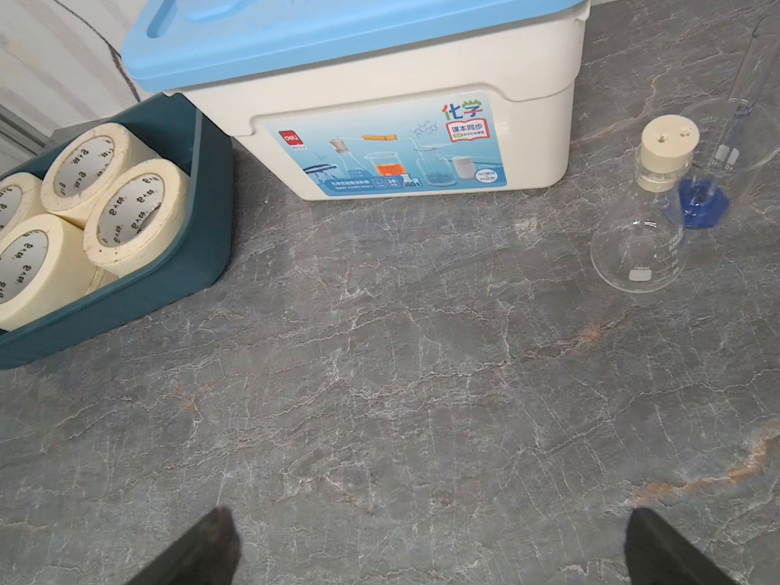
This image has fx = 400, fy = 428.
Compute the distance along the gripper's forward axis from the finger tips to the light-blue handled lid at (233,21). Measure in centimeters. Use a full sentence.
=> Moving straight along its axis, the tool tip reaches the level of the light-blue handled lid at (233,21) after 24.1 centimeters.
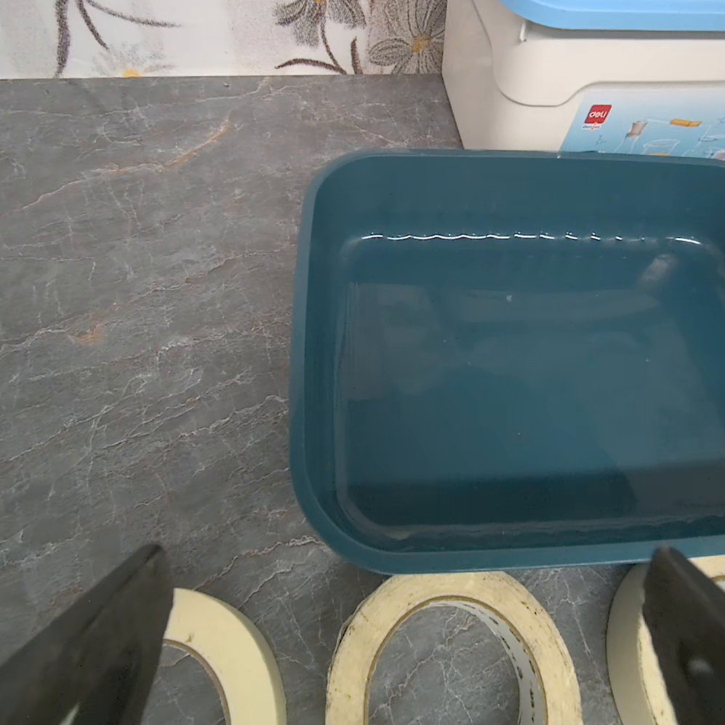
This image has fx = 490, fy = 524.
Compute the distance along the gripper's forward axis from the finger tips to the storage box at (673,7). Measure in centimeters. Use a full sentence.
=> Moving straight along its axis, the tool tip reaches the level of the storage box at (673,7) after 24.9 centimeters.
